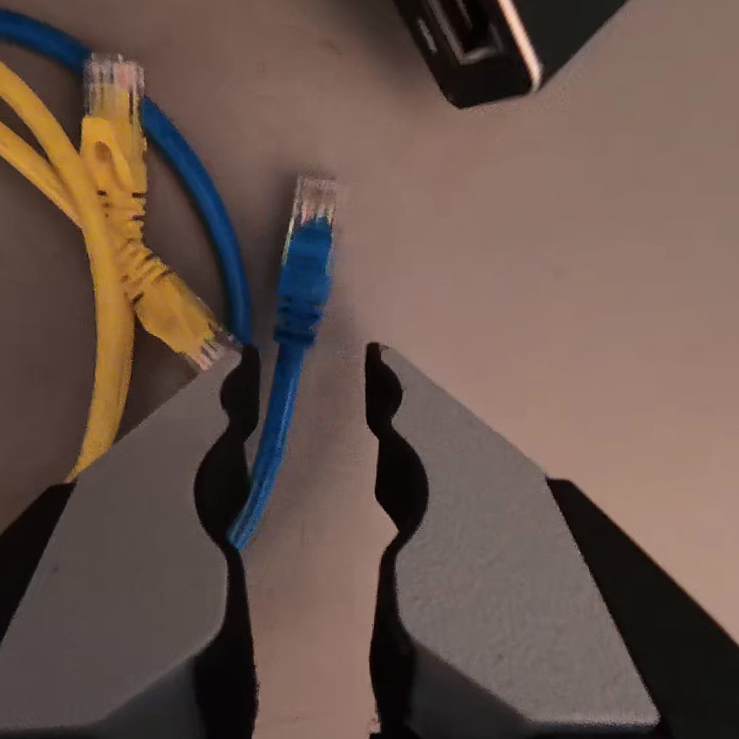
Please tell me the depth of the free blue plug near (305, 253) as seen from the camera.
I'd estimate 0.150 m.
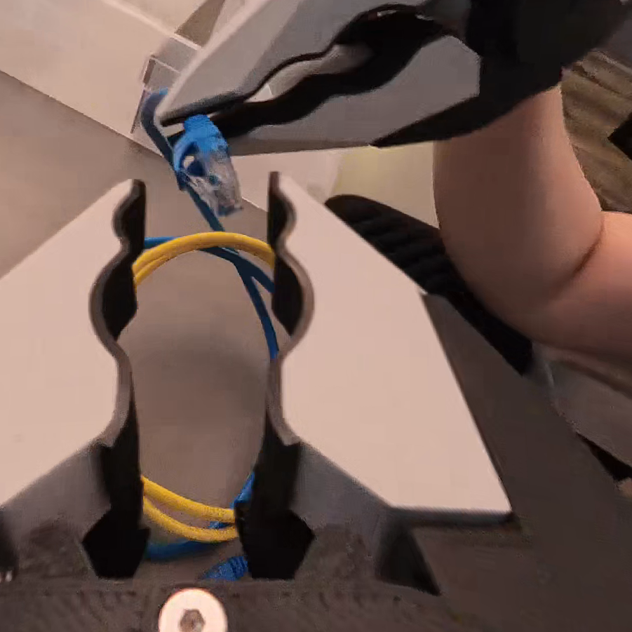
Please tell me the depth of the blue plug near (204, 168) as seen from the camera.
I'd estimate 0.134 m.
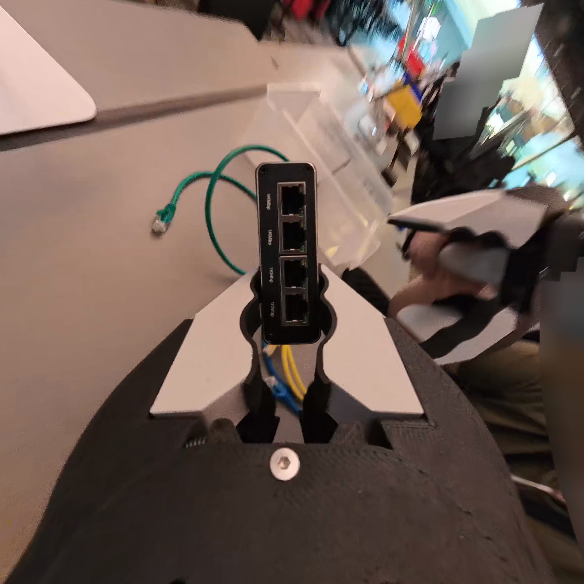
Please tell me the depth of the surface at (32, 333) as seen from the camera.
I'd estimate 0.181 m.
